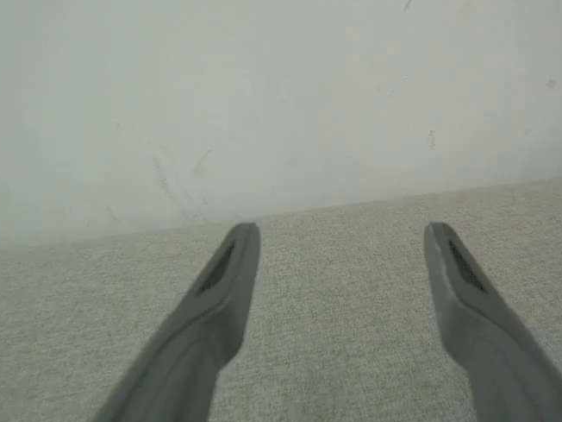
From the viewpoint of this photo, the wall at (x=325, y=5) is 33.8 cm away.
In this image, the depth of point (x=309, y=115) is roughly 39.1 cm.
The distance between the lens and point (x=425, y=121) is 39.9 cm.
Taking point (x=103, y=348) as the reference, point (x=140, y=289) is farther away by 4.4 cm.
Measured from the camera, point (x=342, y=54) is 36.1 cm away.
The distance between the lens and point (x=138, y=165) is 41.1 cm.
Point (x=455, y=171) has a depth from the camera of 43.1 cm.
